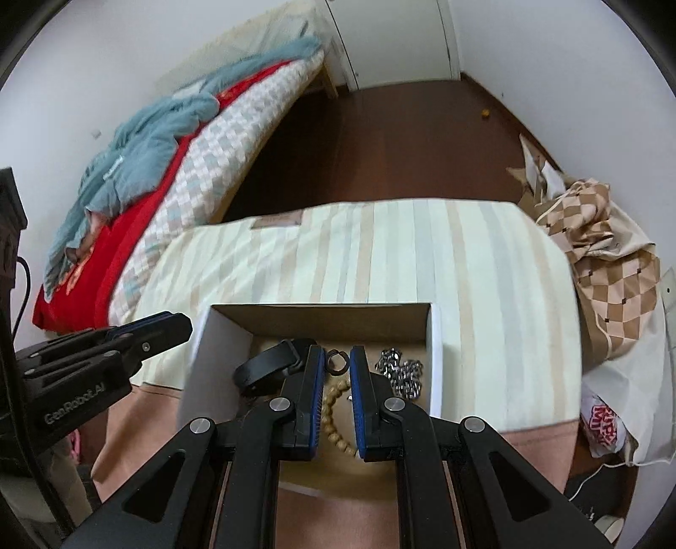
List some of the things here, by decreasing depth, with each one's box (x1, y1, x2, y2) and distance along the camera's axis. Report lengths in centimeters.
1. bed: [33, 2, 337, 333]; 51.5 cm
2. white cardboard box: [177, 303, 443, 499]; 21.1 cm
3. striped tablecloth: [132, 199, 581, 432]; 19.6 cm
4. silver metal chain: [375, 348, 423, 400]; 18.7 cm
5. beige bead bracelet: [321, 380, 357, 457]; 18.5 cm
6. black smartwatch: [233, 338, 316, 397]; 17.3 cm

